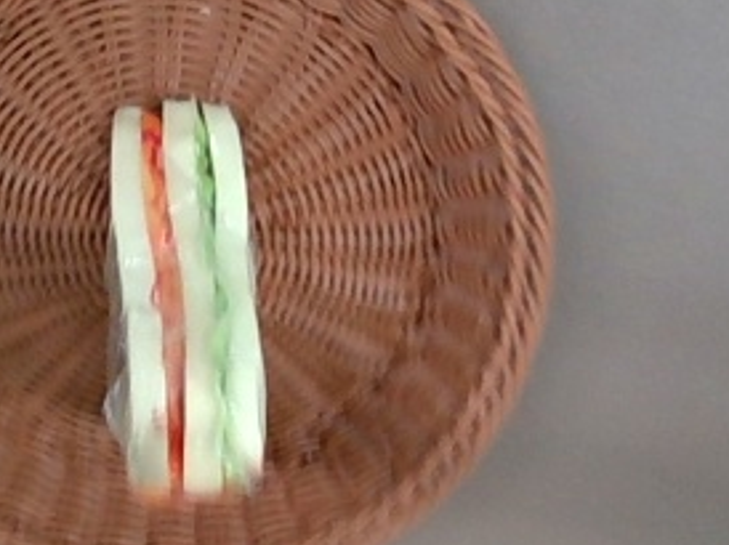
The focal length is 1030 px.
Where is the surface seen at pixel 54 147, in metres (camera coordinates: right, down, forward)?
(-0.127, -0.051, 0.410)

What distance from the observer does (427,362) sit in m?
0.440

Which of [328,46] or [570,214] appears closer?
[328,46]

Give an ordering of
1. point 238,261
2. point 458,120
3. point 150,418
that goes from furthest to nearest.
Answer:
1. point 458,120
2. point 238,261
3. point 150,418

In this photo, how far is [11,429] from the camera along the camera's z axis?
446mm

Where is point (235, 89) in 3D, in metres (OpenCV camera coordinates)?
(-0.052, -0.074, 0.410)

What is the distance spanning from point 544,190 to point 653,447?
0.529 ft

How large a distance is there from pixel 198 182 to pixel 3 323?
0.124 metres

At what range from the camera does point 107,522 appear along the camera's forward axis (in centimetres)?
44.1

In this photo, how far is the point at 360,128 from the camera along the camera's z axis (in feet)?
1.376

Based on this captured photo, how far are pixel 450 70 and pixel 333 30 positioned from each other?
5.7cm

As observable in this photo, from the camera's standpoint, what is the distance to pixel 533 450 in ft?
1.585

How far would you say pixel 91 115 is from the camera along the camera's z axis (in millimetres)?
409

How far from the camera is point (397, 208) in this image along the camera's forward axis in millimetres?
432

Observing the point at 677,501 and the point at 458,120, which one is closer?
the point at 458,120

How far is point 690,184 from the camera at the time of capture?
451 millimetres

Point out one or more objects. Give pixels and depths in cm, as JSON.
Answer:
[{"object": "sandwich", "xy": [187, 304], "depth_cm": 36.1}]
